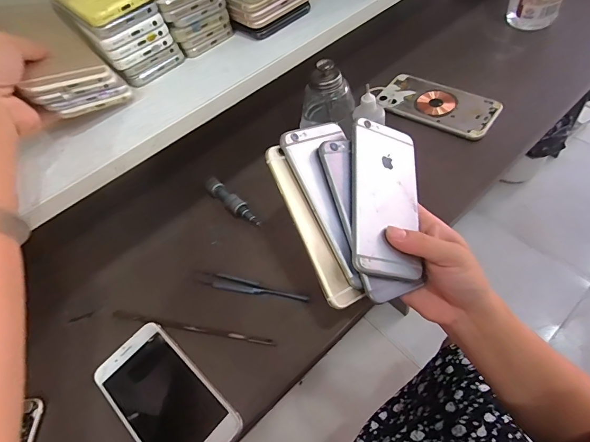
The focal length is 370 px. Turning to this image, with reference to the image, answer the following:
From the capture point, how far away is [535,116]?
50.2 centimetres

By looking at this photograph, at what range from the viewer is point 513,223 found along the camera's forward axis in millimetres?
1281

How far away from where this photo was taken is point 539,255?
117.0 centimetres

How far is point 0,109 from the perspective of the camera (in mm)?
253

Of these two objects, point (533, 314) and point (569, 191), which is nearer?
point (533, 314)

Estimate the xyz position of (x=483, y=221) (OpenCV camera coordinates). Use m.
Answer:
(0.688, 0.003, 1.289)

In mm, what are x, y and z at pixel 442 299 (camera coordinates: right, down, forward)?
(123, 65, 297)

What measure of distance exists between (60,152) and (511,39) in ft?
1.916

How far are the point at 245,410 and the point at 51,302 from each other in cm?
27.0

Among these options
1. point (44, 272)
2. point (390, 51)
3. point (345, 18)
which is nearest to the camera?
point (345, 18)

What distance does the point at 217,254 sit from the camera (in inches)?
15.48

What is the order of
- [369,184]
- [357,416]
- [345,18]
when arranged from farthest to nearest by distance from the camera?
[357,416], [345,18], [369,184]

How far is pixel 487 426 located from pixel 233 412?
0.412 meters

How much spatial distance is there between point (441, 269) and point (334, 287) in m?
0.086

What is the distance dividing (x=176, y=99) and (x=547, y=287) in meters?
1.254

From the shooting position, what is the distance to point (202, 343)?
342 mm

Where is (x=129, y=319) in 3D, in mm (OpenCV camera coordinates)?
(-158, 95, 371)

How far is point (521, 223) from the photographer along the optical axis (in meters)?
1.280

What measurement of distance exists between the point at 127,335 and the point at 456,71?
2.010 feet

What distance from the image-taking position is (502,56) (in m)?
0.527

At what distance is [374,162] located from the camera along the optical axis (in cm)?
30.4

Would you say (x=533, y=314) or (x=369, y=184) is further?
(x=533, y=314)

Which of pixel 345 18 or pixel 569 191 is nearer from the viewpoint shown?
pixel 345 18
